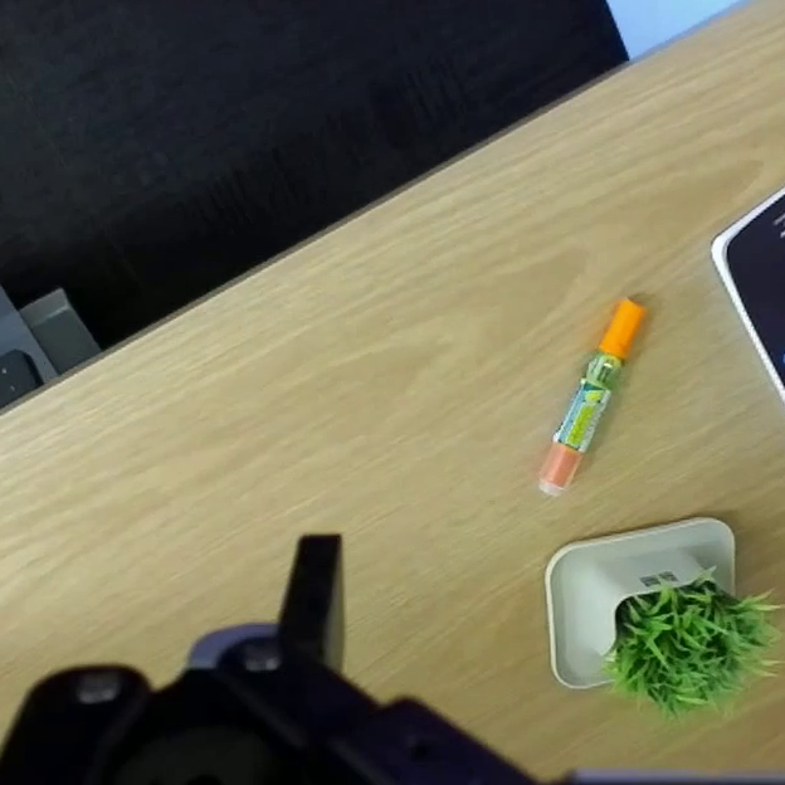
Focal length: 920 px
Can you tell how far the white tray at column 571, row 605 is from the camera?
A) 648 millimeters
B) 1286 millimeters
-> A)
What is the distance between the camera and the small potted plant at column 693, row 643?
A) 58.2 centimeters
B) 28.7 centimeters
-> A)
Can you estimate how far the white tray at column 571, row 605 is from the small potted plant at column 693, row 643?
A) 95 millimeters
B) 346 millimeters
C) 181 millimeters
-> A)
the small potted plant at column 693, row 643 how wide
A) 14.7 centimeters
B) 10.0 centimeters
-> B)
